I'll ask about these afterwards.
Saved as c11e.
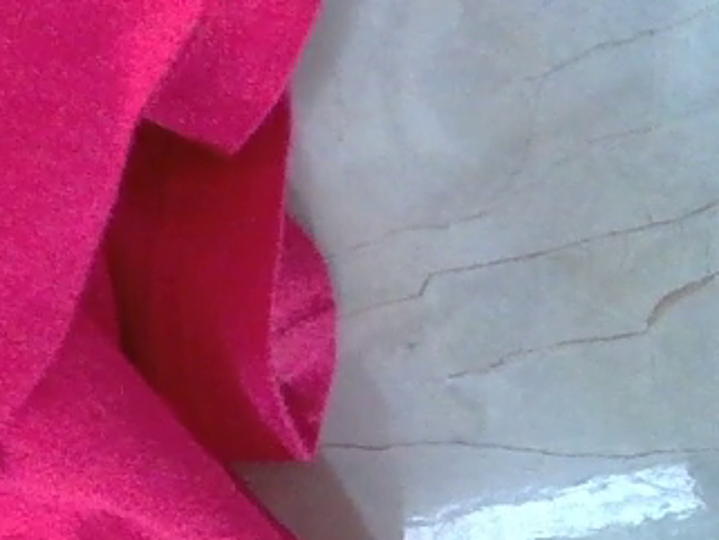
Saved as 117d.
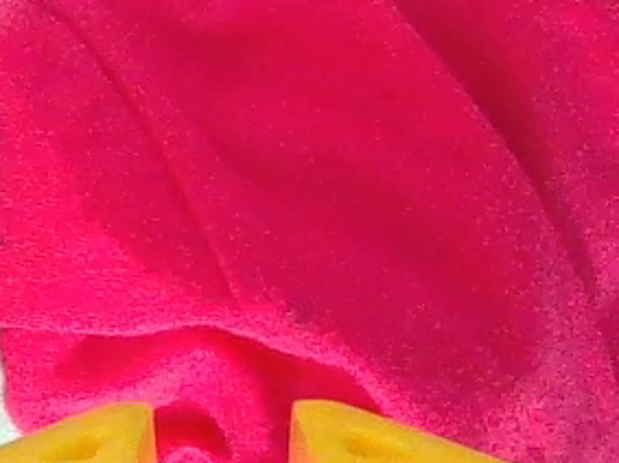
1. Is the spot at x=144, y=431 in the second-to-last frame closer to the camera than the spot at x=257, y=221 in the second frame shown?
yes
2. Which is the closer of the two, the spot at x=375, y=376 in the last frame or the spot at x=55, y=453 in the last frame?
the spot at x=55, y=453 in the last frame
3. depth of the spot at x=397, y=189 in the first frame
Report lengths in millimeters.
141 mm
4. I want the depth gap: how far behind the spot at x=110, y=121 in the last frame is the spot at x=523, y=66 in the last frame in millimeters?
30 mm
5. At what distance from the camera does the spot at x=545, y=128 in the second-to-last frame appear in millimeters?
135 mm
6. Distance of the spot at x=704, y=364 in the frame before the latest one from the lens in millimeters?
139 mm
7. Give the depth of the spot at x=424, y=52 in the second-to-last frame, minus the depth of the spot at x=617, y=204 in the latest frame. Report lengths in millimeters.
-49 mm
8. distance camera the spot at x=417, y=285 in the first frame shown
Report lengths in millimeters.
144 mm
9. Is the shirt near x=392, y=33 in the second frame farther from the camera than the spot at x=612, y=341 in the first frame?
yes
